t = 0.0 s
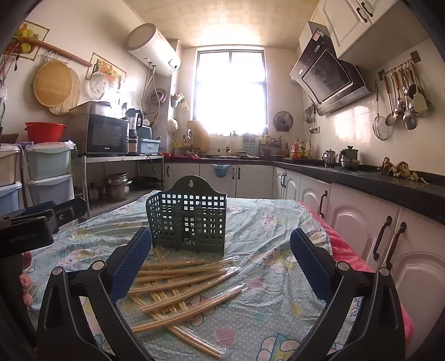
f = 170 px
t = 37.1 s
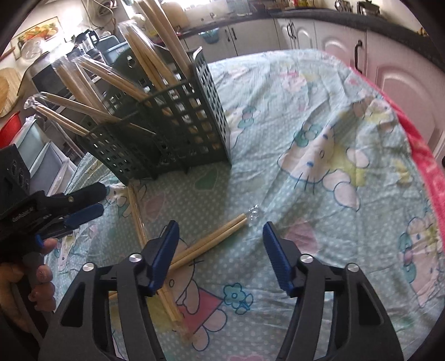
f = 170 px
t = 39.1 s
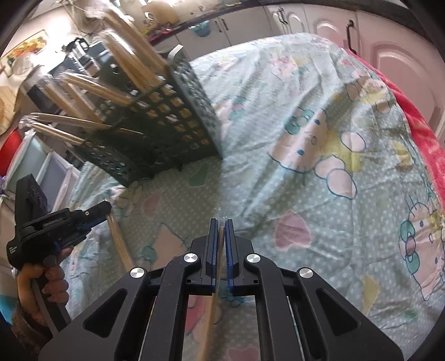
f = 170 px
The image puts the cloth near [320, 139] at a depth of 15.0 cm.
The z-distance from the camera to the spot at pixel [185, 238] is 15.6 cm.
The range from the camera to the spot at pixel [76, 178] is 69.1 cm.
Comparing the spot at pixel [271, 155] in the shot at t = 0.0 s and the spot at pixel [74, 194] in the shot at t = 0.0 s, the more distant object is the spot at pixel [271, 155] in the shot at t = 0.0 s.
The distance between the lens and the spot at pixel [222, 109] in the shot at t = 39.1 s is 24.3 cm.
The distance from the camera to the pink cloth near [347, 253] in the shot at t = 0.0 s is 29.9 cm.
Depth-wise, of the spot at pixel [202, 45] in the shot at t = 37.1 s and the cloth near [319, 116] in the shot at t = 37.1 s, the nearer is the cloth near [319, 116] in the shot at t = 37.1 s.
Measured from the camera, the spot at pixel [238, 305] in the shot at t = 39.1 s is 10.7 cm away.
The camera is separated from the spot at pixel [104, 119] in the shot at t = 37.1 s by 13.6 cm.
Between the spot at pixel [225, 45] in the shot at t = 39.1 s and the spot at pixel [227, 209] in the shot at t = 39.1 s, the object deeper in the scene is the spot at pixel [225, 45] in the shot at t = 39.1 s.
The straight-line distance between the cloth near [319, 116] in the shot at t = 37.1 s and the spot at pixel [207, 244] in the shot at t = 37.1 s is 20.9 cm.
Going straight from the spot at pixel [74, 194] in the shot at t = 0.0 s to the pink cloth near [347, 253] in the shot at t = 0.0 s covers 148.3 cm.
